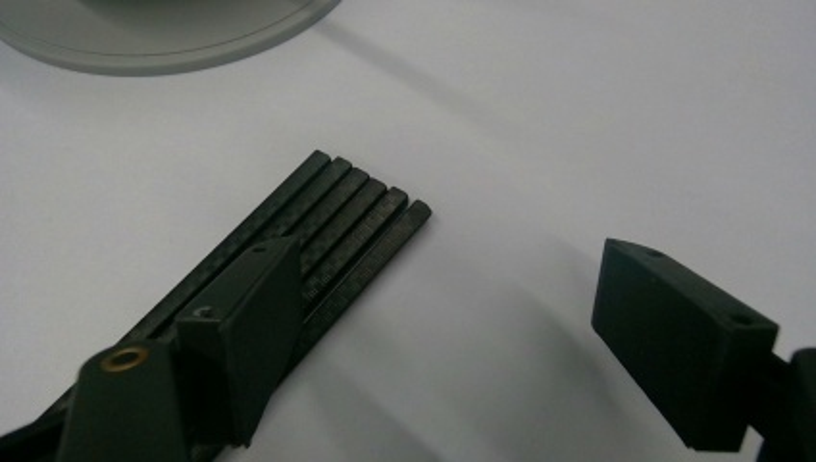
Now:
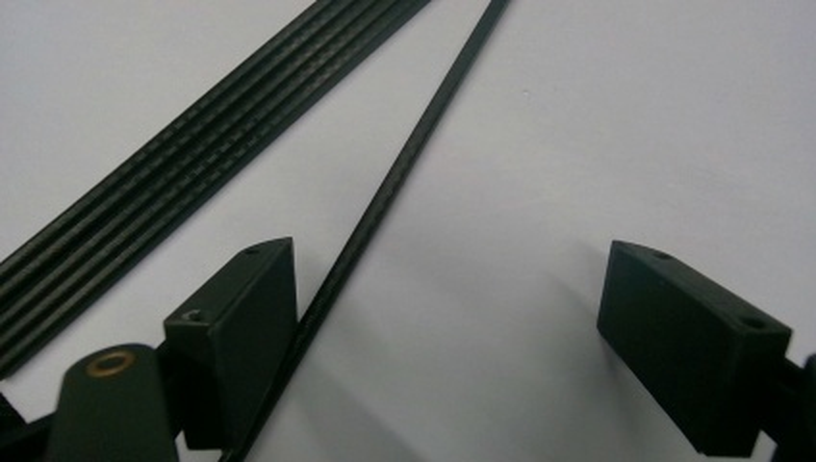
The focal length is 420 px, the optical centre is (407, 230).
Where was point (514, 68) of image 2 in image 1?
out of view
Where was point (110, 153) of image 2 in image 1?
out of view
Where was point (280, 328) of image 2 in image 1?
on the gripper
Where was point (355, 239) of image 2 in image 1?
moved
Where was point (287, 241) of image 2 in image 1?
on the gripper
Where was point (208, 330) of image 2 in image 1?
on the gripper
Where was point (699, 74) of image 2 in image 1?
out of view
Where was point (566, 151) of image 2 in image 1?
out of view
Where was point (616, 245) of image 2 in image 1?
on the gripper
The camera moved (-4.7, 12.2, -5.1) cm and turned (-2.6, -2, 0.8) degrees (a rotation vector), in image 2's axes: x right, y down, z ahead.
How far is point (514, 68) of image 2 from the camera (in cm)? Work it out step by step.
In image 1: out of view, so can't triangulate
Estimated depth ≈ 14.1 cm
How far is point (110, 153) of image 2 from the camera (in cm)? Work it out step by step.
In image 1: out of view, so can't triangulate
Estimated depth ≈ 12.7 cm
